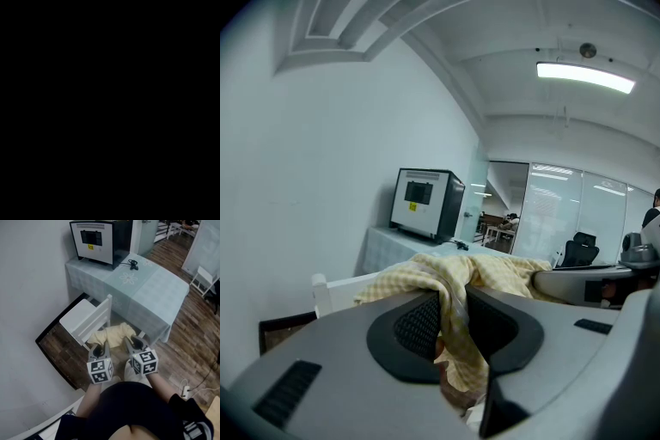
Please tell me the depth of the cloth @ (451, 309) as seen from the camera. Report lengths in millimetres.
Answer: I'd say 88 millimetres.
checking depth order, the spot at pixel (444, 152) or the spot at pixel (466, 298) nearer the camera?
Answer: The spot at pixel (466, 298), I think.
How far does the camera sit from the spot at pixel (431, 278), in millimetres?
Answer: Its depth is about 95 millimetres.
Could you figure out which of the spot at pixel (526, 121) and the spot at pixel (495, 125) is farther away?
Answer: The spot at pixel (495, 125), by depth.
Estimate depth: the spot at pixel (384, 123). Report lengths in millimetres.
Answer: 846 millimetres from the camera.
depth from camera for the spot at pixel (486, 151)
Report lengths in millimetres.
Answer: Approximately 2606 millimetres.
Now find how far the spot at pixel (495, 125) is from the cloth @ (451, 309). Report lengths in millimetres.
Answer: Roughly 3543 millimetres in a straight line.
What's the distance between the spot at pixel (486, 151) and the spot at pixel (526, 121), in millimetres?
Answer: About 1176 millimetres apart.
